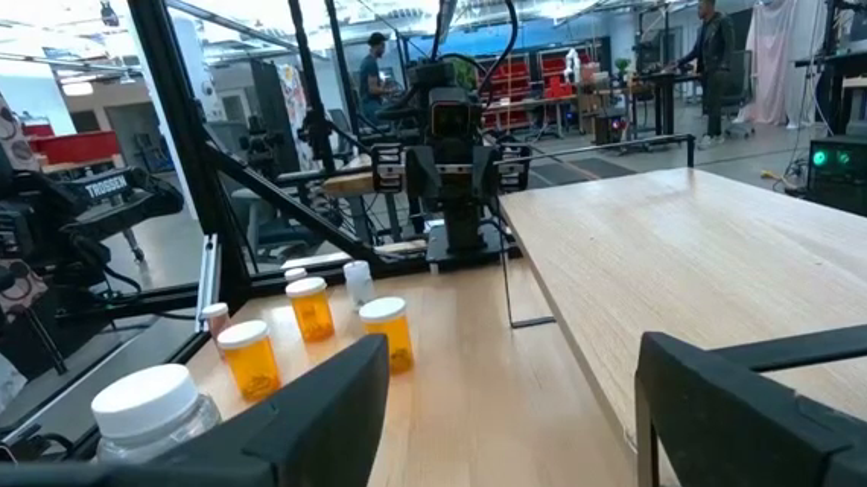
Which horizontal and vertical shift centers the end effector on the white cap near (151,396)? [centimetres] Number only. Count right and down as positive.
[-19.4, +10.2]
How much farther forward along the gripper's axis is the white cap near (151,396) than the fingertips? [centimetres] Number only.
13.3
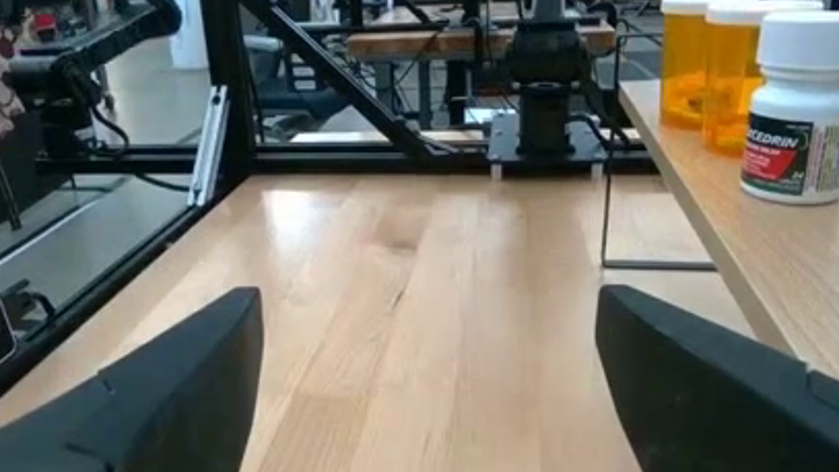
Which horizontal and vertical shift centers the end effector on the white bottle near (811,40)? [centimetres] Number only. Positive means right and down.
[+13.5, -2.9]
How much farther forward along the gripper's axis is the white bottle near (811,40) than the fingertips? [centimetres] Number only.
13.9
